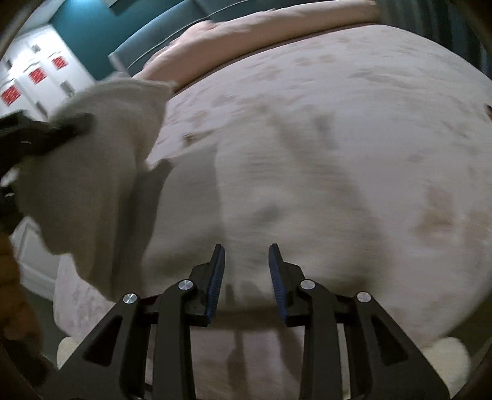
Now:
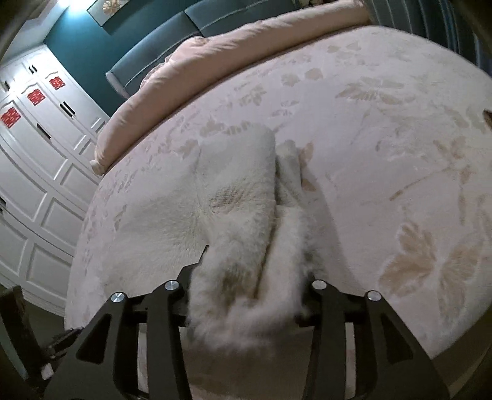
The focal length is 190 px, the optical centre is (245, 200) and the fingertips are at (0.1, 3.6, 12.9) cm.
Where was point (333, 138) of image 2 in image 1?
[349, 110]
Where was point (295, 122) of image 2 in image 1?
[311, 95]
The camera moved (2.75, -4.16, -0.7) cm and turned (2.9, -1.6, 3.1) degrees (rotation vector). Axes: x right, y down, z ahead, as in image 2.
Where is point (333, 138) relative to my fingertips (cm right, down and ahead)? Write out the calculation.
Match in image 1: (349, 110)
Lens distortion: too large to triangulate
Estimated depth ≈ 22.5 cm
Right of the camera ≈ 11.7 cm
Down from the camera ≈ -8.3 cm
Offset = (right, down, depth) - fingertips = (11.7, -8.3, 22.5) - (0.1, 3.6, 12.9) = (11.6, -11.9, 9.6) cm
Would closing now pinch that exact spot? no
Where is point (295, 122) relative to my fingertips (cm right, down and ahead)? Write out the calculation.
Match in image 1: (311, 95)
Lens distortion: too large to triangulate
Estimated depth ≈ 28.1 cm
Right of the camera ≈ 8.0 cm
Down from the camera ≈ -12.7 cm
Offset = (right, down, depth) - fingertips = (8.0, -12.7, 28.1) - (0.1, 3.6, 12.9) = (7.9, -16.3, 15.2) cm
Would closing now pinch that exact spot? no
